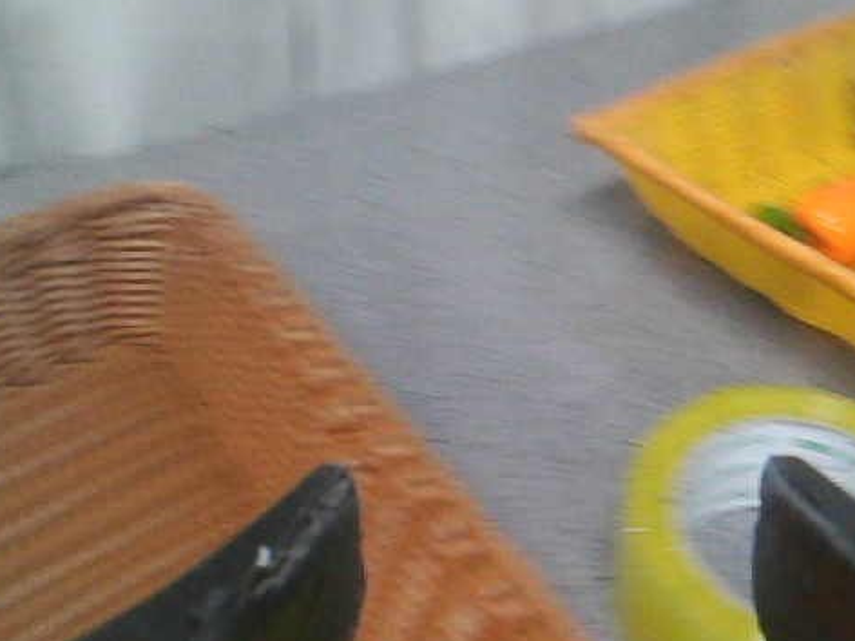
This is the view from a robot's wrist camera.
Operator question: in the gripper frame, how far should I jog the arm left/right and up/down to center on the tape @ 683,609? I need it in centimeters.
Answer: Move 4 cm right and 10 cm down.
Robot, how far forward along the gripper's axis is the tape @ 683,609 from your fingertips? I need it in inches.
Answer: That'd be 4 in.
